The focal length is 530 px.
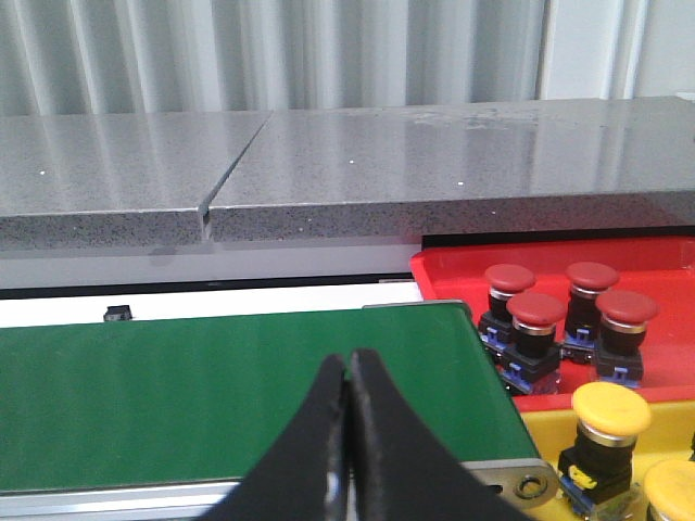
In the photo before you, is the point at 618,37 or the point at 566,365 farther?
the point at 618,37

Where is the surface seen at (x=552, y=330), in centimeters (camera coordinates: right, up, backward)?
(14.0, -5.6, -36.3)

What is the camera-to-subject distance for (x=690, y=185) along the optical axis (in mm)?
551

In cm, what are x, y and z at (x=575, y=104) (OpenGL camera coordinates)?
(43.9, 27.2, -102.5)

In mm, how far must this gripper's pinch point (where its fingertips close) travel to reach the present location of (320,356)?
224

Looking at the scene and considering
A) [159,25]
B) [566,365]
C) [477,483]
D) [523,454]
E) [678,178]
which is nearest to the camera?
[477,483]

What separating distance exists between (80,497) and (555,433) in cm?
26.9

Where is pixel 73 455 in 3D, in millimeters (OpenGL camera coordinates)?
(-134, -103, -268)

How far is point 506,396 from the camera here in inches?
11.71

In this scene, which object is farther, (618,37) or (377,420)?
(618,37)

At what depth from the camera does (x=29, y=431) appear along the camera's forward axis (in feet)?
0.932

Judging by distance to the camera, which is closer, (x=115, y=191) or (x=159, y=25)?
(x=115, y=191)

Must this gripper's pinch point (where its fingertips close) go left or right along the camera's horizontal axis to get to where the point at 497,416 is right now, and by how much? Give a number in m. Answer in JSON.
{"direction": "right", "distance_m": 0.078}

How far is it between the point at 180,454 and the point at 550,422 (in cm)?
22.1

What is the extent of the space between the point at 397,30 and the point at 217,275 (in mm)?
689

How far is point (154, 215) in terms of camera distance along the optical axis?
1.712ft

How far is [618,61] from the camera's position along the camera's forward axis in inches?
42.03

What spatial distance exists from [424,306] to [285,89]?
0.809m

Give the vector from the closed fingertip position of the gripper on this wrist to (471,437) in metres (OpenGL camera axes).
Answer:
(0.061, -0.063, -0.153)

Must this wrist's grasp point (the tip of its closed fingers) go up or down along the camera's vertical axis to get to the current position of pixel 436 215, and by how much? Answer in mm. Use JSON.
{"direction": "up", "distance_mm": 64}

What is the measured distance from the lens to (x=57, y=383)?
320 mm

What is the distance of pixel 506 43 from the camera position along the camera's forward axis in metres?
1.086

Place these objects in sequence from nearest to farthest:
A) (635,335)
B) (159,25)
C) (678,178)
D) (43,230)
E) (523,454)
(523,454) < (635,335) < (43,230) < (678,178) < (159,25)

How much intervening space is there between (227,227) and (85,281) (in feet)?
0.568

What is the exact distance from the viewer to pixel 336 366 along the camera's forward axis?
0.340ft

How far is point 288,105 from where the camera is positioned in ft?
3.618

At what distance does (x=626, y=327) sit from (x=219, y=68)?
91.7cm
